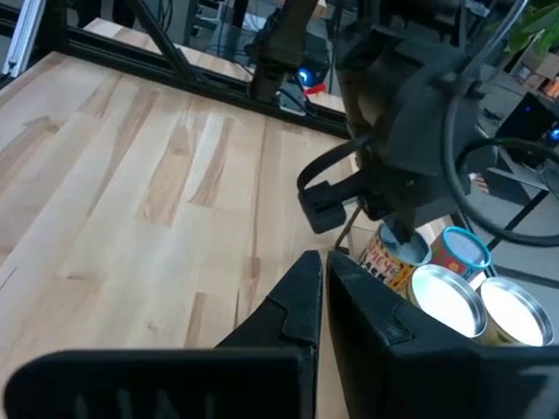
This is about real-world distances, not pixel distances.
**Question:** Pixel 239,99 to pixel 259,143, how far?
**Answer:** Approx. 12.4 cm

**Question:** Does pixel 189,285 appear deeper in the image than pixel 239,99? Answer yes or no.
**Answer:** No

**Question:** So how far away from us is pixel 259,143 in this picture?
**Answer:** Approx. 64.0 cm

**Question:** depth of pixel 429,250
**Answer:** Approx. 40.6 cm

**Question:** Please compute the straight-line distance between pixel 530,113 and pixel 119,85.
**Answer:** Approx. 358.6 cm

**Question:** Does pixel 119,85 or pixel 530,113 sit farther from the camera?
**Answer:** Pixel 530,113

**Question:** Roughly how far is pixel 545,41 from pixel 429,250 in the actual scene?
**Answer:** Approx. 29.5 cm

